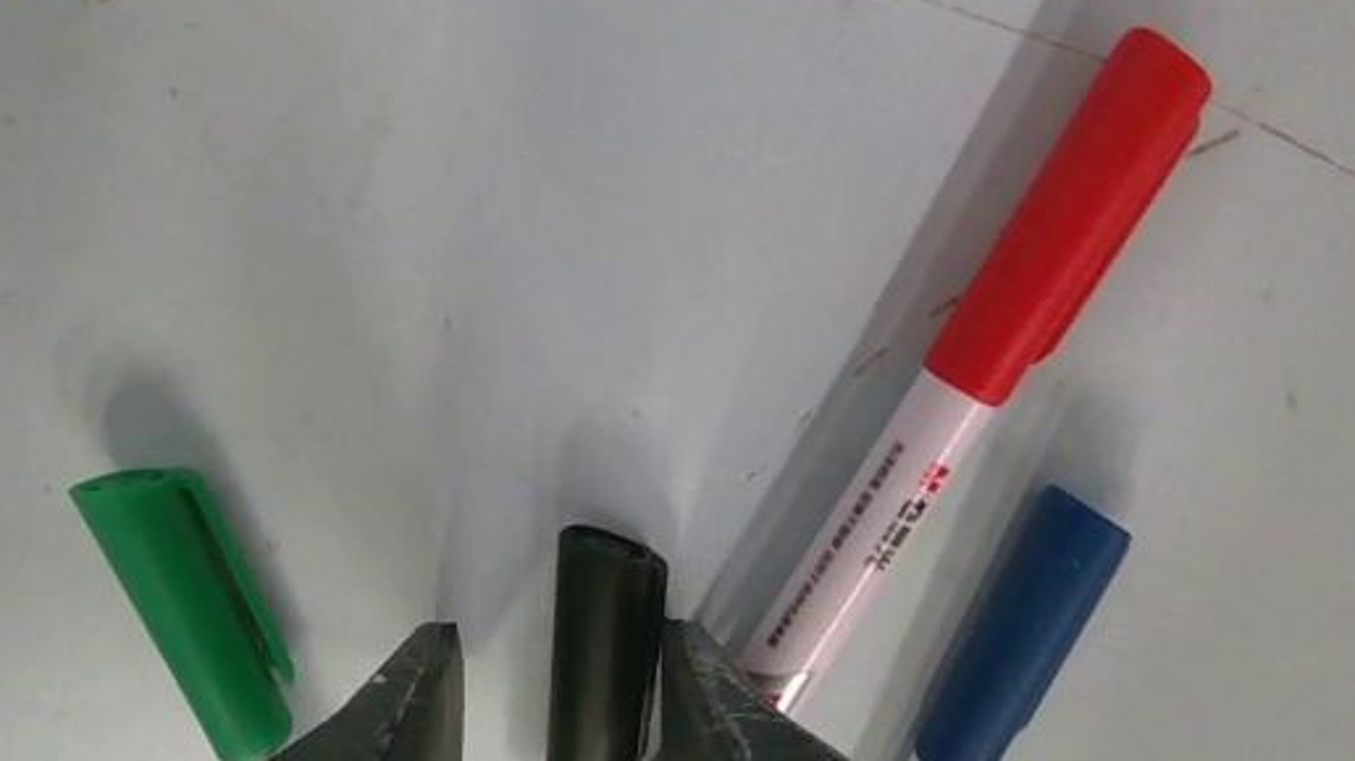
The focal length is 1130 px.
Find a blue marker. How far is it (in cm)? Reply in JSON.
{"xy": [1059, 565], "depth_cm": 14.2}
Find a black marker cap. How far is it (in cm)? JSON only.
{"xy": [613, 583], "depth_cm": 14.4}
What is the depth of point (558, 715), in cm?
15.3
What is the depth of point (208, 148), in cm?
13.2
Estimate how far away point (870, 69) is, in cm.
12.8
